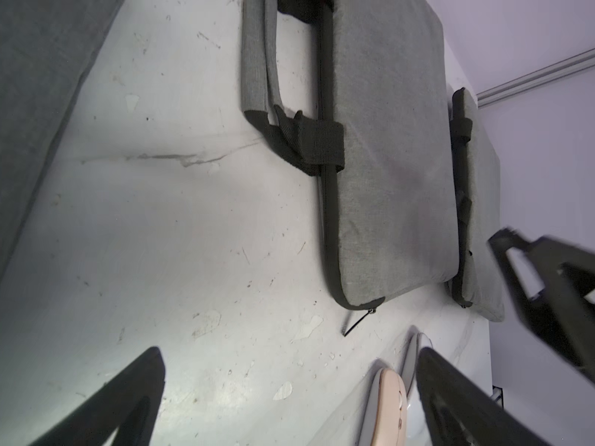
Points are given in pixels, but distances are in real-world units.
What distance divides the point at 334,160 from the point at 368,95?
0.084 metres

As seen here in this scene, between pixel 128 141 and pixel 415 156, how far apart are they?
0.301 metres

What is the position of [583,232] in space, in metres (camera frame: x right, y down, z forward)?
(0.655, 0.021, 0.576)

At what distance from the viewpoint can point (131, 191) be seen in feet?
0.451

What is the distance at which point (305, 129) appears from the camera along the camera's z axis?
0.684 feet

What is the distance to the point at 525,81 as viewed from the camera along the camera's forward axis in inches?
26.28

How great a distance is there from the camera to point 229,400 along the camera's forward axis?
16.3cm

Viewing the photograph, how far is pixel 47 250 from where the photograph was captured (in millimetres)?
114

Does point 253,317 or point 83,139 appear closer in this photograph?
point 83,139

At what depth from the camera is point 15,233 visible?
0.097m

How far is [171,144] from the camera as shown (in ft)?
0.504

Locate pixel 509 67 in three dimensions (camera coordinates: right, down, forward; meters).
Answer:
(0.548, -0.377, 0.644)

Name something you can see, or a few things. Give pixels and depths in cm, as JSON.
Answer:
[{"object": "white mouse", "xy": [415, 421], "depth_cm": 29.9}, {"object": "pink mouse", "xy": [387, 409], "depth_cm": 24.7}]

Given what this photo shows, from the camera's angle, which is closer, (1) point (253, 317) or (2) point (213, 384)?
(2) point (213, 384)

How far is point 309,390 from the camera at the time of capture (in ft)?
0.679

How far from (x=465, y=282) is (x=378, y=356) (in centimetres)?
24.1

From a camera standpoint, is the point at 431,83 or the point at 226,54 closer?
the point at 226,54

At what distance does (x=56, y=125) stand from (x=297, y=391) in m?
0.214
